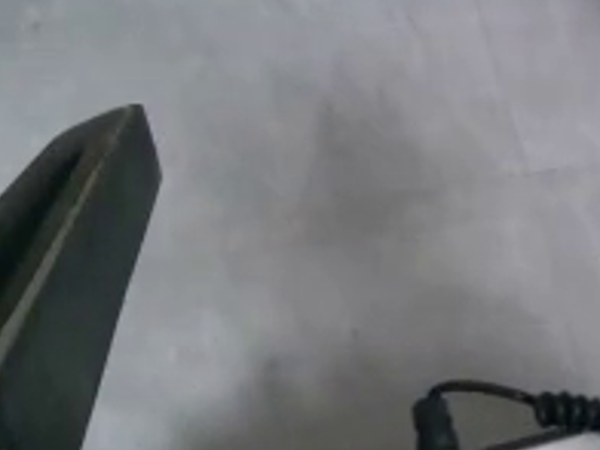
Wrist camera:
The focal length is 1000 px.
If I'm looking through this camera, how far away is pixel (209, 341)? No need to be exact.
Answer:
33 inches
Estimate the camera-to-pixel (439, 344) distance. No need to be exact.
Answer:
33 inches
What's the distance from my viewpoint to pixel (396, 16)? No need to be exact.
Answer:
37 inches
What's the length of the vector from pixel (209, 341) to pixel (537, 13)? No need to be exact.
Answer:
18 inches
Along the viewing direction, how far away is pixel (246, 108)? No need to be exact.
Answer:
35 inches
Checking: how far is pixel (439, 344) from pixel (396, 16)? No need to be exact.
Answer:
12 inches
